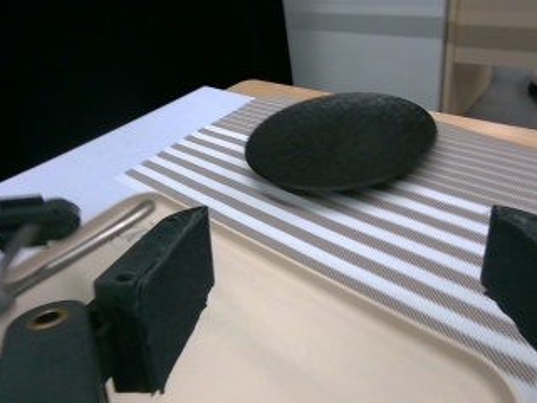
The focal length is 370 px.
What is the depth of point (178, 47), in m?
1.104
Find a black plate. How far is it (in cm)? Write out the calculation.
Position in the image: (343, 141)
Endpoints: (245, 155), (435, 128)
Size in the image = √((435 - 245)² + (155 - 128)²) = 192 px
Actual size ≈ 20.2 cm
Distance = focal length × actual size / size in the image = 370 × 20.2 / 192 = 38.9 cm
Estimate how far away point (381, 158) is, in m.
0.368
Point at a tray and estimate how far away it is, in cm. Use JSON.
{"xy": [296, 341], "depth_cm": 23.5}
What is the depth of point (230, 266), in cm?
29.5
